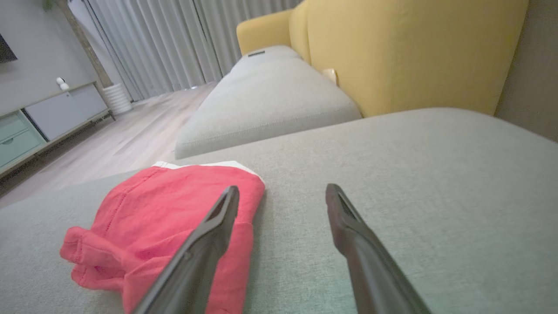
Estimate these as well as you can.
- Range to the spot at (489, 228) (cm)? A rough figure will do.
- Roughly 17 cm.
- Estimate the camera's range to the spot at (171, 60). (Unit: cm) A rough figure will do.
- Roughly 328 cm.
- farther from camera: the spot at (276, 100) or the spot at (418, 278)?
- The spot at (276, 100).
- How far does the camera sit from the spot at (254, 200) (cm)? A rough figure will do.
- Roughly 21 cm.
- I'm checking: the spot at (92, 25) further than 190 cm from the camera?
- Yes.
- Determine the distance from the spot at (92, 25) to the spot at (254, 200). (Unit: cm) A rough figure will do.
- Roughly 425 cm.
